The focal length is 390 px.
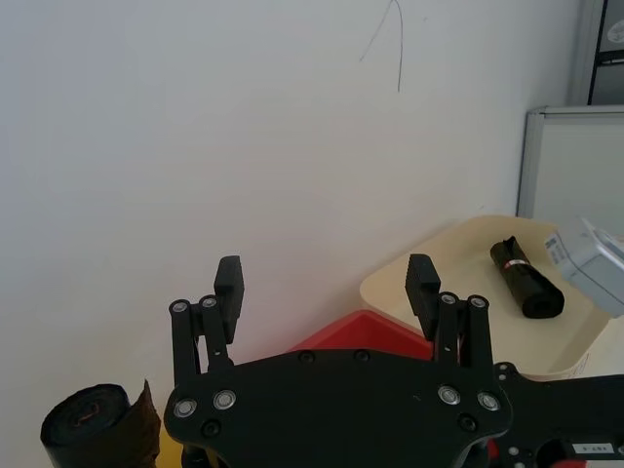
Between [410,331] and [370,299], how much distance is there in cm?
11.9

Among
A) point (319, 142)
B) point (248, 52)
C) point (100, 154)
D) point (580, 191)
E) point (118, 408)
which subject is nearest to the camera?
point (118, 408)

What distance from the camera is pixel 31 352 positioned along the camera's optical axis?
0.924 ft

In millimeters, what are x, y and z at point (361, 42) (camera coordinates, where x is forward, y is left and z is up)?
(479, -63, 242)

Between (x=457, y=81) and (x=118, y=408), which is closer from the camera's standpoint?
(x=118, y=408)

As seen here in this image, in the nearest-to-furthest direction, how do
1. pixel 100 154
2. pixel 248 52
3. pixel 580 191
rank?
1. pixel 100 154
2. pixel 248 52
3. pixel 580 191

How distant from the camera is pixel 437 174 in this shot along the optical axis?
67.6 centimetres

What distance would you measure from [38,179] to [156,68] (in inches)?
4.90

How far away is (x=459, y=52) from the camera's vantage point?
0.649m

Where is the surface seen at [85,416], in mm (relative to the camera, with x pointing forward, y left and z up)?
(223, 132, -106)

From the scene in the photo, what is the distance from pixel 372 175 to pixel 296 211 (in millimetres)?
156

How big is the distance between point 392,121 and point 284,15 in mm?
234

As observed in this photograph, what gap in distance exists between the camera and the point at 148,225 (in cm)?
33.1

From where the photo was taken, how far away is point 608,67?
988mm

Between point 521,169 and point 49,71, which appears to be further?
point 521,169

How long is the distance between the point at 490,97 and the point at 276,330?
25.11 inches

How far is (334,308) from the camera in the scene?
537mm

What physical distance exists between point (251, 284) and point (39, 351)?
0.197 meters

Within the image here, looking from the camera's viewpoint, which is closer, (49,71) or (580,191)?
(49,71)

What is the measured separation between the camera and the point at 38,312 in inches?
11.09

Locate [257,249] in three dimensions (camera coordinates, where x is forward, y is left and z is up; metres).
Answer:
(0.423, 0.058, -0.015)

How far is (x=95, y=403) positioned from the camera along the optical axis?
9.12 inches

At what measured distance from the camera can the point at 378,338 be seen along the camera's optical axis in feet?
1.497
